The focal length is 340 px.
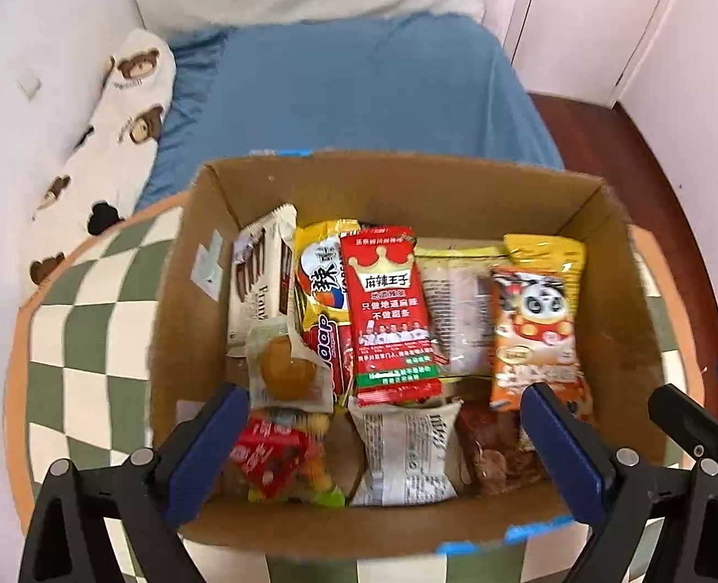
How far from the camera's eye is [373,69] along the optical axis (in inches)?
35.39

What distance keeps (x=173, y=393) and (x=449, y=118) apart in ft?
2.905

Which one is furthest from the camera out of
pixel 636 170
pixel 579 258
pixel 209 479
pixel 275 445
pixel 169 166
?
pixel 636 170

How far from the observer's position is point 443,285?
0.268m

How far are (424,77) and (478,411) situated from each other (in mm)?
973

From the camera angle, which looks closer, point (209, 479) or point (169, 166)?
point (209, 479)

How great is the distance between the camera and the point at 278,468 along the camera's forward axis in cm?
19.2

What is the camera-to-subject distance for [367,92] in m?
0.861

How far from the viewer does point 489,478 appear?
225 mm

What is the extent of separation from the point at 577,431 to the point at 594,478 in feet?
0.060

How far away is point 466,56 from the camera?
90.2 cm

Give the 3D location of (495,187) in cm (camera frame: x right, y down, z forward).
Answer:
(10.6, -8.2, 24.4)

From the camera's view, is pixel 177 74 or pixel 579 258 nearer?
pixel 579 258

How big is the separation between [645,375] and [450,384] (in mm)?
163

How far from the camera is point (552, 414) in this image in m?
0.085

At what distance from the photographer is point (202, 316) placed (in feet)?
0.774

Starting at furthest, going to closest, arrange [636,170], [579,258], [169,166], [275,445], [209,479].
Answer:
[636,170]
[169,166]
[579,258]
[275,445]
[209,479]

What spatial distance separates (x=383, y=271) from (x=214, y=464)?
0.192m

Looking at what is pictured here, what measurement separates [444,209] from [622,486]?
0.822ft

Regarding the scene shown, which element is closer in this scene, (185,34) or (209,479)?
(209,479)

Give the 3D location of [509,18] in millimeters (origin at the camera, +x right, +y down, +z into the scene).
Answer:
(673, -1269, 1079)

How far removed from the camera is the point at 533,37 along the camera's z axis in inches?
45.95

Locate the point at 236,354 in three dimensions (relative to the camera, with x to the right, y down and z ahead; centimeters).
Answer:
(-10.0, 5.1, 26.2)
